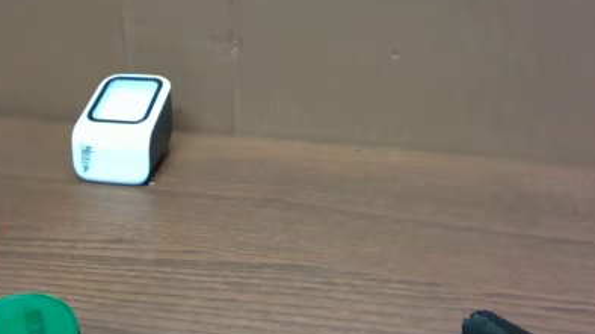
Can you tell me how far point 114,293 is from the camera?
0.363 meters

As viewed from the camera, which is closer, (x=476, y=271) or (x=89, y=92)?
(x=476, y=271)

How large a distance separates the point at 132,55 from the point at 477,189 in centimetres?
44.6

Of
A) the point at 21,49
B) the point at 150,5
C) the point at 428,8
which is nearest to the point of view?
the point at 428,8

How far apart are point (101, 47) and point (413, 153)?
1.391ft

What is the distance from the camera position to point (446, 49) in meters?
0.570

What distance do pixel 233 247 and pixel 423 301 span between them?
158 mm

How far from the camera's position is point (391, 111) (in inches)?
23.97

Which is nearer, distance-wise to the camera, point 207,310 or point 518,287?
point 207,310

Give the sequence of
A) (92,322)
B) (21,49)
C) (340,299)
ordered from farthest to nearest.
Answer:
1. (21,49)
2. (340,299)
3. (92,322)

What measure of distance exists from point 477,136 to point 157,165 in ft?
1.241

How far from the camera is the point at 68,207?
466mm

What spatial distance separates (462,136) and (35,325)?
20.30 inches

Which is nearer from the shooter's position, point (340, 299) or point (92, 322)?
point (92, 322)

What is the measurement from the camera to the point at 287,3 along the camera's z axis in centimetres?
56.9

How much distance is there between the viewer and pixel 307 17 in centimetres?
57.3

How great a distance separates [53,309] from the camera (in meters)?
0.231

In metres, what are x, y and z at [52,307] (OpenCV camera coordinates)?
(-0.123, 0.071, 0.232)

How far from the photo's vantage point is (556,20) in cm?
54.4

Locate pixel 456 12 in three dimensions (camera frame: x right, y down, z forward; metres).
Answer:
(0.169, -0.167, 0.552)

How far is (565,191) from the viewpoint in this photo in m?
0.552

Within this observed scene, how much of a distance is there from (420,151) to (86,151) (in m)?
0.392

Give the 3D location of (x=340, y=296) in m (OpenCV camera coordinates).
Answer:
(0.031, 0.098, 0.381)
